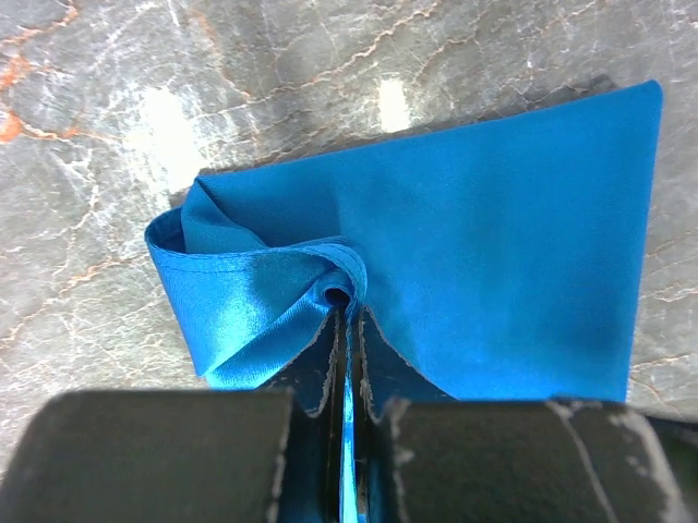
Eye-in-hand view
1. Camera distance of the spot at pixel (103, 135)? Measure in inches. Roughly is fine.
5 in
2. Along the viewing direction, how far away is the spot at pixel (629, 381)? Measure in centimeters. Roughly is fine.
21 cm
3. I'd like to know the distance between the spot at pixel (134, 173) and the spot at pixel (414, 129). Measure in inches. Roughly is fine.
4 in
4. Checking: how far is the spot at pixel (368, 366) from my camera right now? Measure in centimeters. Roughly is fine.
9 cm
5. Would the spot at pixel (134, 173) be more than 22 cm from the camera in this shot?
no
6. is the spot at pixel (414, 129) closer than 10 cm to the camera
no
